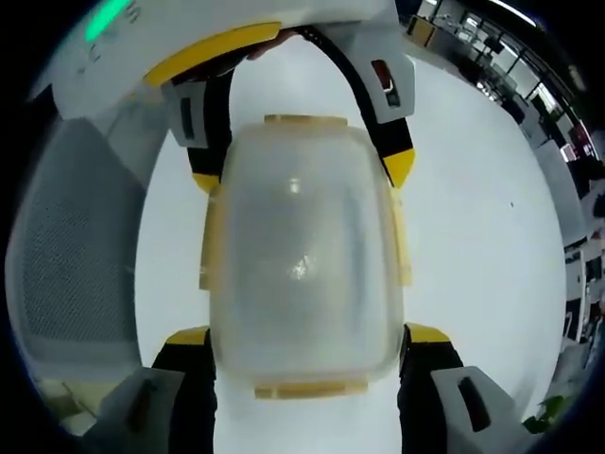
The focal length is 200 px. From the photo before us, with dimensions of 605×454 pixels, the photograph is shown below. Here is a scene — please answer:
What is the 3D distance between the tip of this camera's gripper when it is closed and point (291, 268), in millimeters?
38

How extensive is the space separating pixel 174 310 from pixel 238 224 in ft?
0.379

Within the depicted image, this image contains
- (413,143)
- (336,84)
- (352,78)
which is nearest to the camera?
(352,78)

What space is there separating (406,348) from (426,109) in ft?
1.247

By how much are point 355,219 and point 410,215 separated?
0.311 feet

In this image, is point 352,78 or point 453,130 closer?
point 352,78

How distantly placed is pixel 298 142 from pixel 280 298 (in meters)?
0.120

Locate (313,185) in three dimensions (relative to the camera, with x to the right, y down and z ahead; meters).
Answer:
(0.006, -0.035, 0.148)

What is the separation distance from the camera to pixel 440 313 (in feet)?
0.554

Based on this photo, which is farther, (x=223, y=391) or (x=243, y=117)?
(x=243, y=117)

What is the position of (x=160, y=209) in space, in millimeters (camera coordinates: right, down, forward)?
(-162, -26, 181)

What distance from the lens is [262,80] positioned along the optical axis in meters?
0.248

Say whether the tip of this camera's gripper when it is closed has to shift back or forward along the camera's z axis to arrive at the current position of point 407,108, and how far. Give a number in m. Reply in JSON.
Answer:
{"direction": "back", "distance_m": 0.058}

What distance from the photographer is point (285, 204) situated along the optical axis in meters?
0.145

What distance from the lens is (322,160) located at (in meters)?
0.151

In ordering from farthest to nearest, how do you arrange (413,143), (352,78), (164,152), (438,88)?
(438,88) > (413,143) > (164,152) > (352,78)

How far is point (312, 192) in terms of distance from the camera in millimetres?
147

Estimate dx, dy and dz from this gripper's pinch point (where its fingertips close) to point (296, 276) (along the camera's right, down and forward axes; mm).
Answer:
(-17, -25, 8)

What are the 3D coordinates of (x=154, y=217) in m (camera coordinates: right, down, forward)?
(-0.168, -0.017, 0.178)

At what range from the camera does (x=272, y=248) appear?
13.9cm

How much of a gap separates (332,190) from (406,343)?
11.5 cm

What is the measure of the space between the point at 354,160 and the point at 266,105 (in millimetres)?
166

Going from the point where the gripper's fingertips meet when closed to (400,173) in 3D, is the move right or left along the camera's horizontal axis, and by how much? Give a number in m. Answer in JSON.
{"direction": "right", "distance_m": 0.046}

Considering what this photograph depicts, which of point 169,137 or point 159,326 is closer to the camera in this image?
point 159,326

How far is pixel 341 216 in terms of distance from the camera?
0.474ft

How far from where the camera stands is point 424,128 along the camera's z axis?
0.245m

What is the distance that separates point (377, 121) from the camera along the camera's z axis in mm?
78
